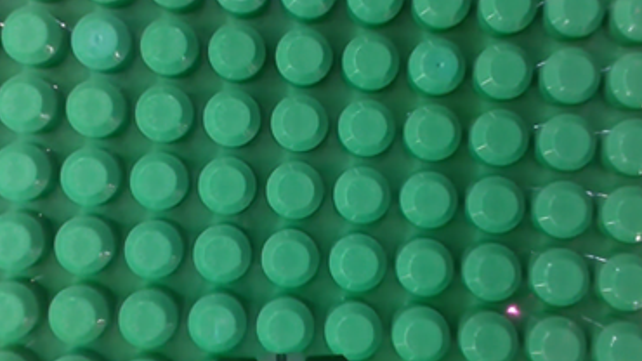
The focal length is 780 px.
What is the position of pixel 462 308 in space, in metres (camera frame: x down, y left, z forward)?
(0.061, -0.068, 0.380)

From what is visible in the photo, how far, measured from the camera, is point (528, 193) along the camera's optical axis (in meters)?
0.38

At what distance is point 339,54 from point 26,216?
0.17m

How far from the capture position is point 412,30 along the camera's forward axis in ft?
1.25

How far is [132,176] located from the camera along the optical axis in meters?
0.36

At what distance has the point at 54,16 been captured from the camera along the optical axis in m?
0.37

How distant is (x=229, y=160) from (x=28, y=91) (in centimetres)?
9.8

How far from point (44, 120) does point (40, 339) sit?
103 millimetres

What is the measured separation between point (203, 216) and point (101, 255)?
50mm

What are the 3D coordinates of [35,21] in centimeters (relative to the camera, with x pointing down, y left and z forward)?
(-7.4, 13.2, 35.8)

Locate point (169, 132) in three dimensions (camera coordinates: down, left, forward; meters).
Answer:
(-0.022, 0.071, 0.365)

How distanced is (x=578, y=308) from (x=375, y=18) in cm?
17.0

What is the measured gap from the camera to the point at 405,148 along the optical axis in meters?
0.38

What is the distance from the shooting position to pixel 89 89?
362 millimetres

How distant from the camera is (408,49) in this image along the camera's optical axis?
380mm

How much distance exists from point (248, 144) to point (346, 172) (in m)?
0.05

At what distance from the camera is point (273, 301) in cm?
36.8

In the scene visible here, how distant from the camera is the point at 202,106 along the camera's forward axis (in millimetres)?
375
